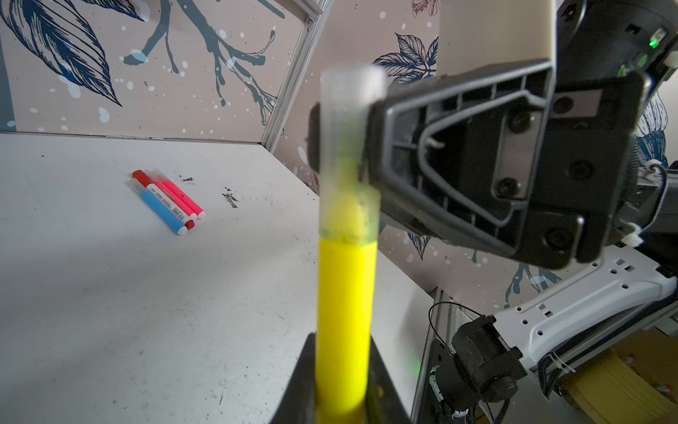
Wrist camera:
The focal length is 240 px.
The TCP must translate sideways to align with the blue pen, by 309 mm to the left.
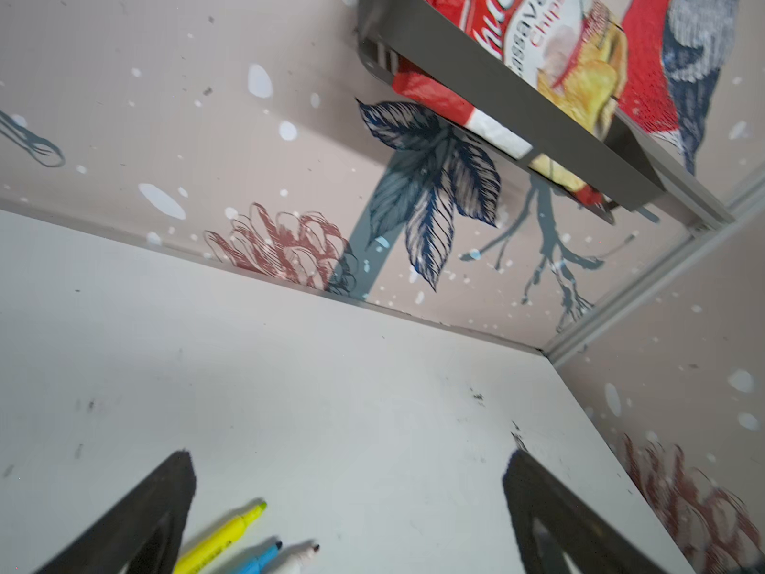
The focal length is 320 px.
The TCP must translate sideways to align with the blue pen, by 63 mm to the left.
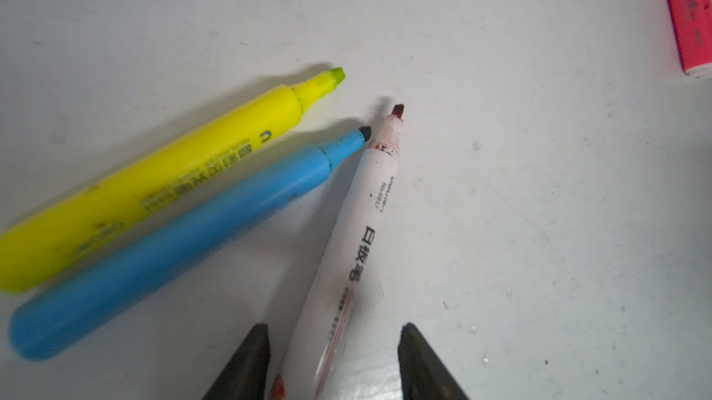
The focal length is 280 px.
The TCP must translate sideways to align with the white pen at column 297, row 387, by 10 mm to the left.
